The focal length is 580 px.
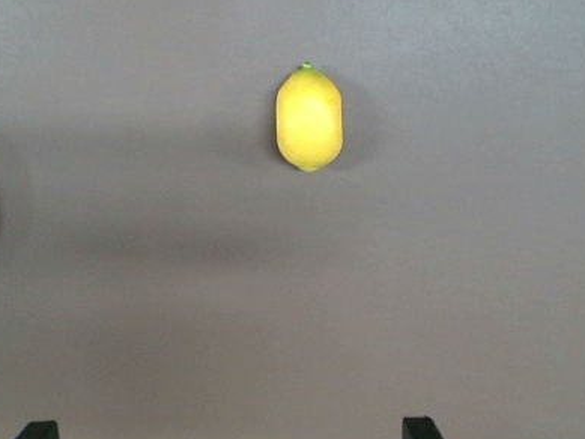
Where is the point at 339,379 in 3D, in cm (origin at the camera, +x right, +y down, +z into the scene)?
(4.8, 16.6, 60.8)

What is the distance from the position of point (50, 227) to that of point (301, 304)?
0.269 meters

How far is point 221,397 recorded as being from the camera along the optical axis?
2.053ft

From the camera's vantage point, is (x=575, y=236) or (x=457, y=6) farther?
(x=575, y=236)

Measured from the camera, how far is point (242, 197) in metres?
0.564

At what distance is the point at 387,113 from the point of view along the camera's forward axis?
532 mm

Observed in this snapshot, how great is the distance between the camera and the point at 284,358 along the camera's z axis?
60.7cm

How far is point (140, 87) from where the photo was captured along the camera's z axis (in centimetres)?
54.4

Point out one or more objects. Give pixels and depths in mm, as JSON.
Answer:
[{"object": "yellow lemon", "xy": [310, 118], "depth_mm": 472}]

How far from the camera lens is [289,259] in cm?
57.7

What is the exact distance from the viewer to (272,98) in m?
0.537

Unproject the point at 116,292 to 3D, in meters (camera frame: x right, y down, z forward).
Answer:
(-0.184, 0.076, 0.603)

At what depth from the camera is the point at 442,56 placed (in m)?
0.515

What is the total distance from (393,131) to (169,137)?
211 millimetres

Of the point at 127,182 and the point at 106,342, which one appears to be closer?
the point at 127,182

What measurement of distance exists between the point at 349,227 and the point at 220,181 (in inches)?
5.22

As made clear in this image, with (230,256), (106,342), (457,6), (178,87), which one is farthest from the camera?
(106,342)

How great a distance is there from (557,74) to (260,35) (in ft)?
0.860
